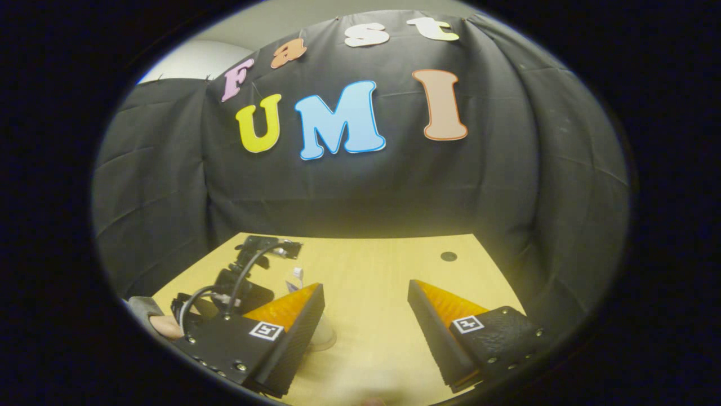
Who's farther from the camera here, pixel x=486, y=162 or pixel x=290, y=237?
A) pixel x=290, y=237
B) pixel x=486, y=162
A
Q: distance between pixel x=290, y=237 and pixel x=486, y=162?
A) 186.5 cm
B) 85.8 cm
B
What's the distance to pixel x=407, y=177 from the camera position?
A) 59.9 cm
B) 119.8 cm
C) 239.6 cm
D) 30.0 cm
A
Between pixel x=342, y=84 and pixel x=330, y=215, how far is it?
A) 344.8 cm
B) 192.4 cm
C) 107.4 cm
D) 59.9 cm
D
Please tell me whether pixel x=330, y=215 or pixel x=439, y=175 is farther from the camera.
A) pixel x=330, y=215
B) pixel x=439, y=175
A
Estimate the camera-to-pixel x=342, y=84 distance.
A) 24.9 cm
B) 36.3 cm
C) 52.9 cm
C
